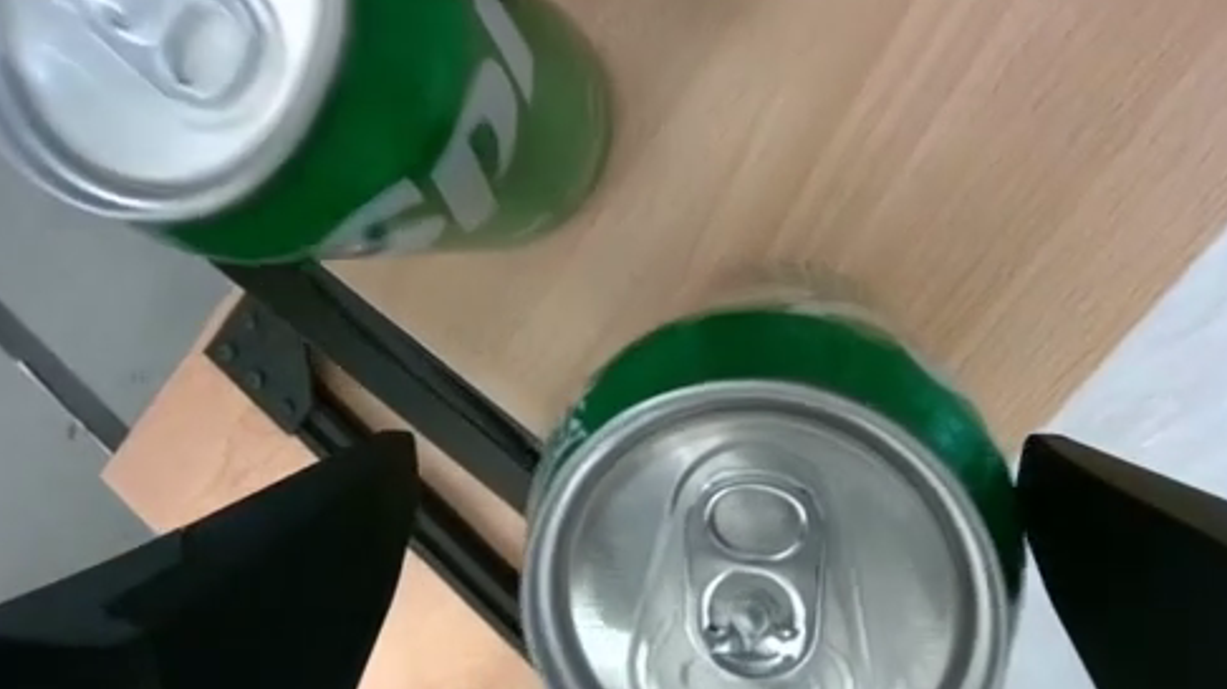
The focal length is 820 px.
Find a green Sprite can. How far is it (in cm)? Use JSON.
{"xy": [771, 566], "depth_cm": 8.8}
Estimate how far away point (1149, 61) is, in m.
0.18
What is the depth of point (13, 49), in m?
0.10
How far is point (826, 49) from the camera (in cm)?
19.4
